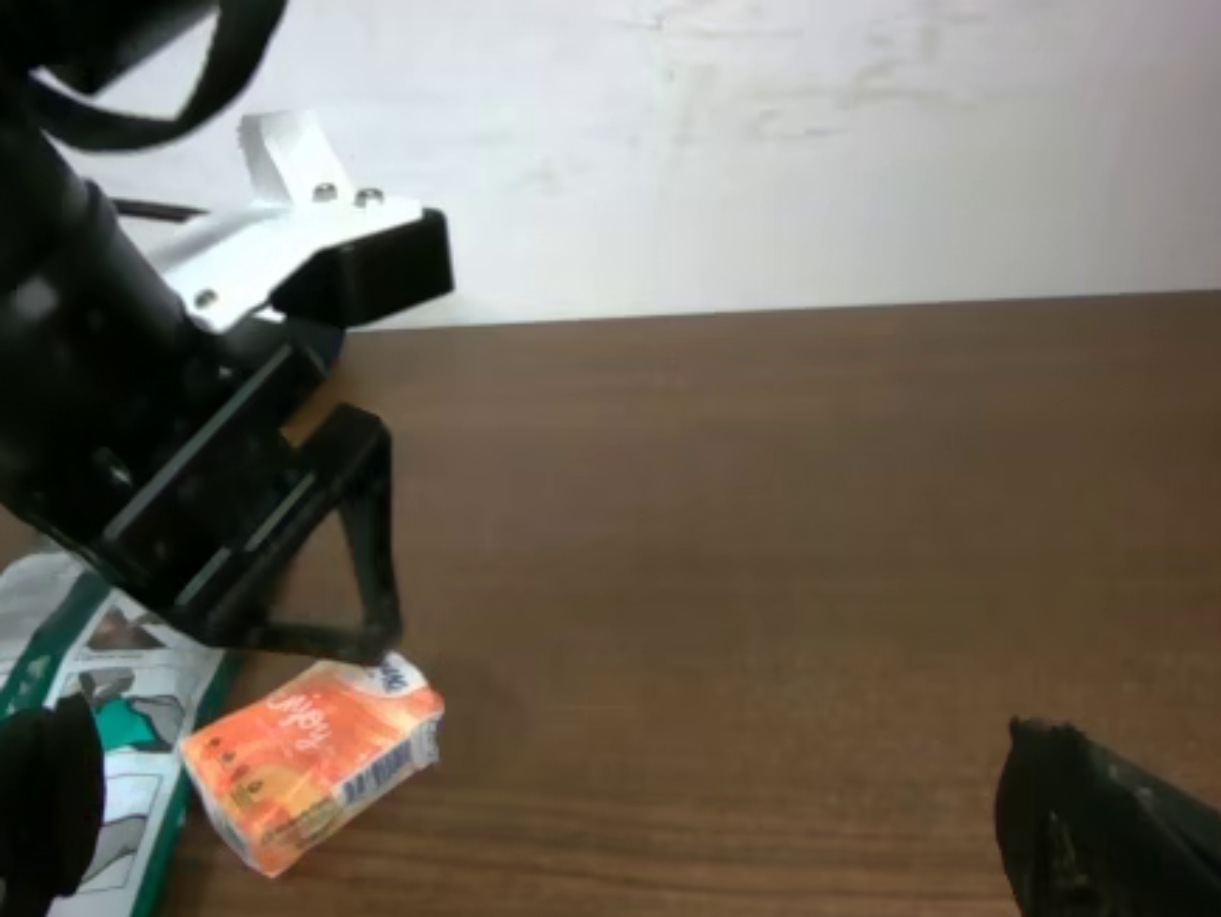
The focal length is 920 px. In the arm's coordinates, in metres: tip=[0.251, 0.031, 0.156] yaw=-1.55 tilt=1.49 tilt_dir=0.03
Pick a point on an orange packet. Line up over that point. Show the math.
Orange packet: pixel (313, 749)
Where the gripper would land: below the picture
Error right in the picture ≈ -0.085 m
Error up in the picture ≈ 0.134 m
Picture right, in the arm's axes = (cos(yaw), sin(yaw)) = (cos(-1.55), sin(-1.55)) = (0.021, -1.000)
Picture up, in the arm's axes = (-sin(yaw), cos(yaw)) = (1.000, 0.021)
Move = error right · picture right + error up · picture up = -0.085 · (0.021, -1.000) + 0.134 · (1.000, 0.021) = (0.132, 0.088) m
New position = tip + move = (0.251, 0.031) + (0.132, 0.088) = (0.383, 0.119) m
Distance to move = √(0.132² + 0.088²) = 0.159 m
Already lined up (within 0.02 m)? 0.159 ≥ 0.02, so no
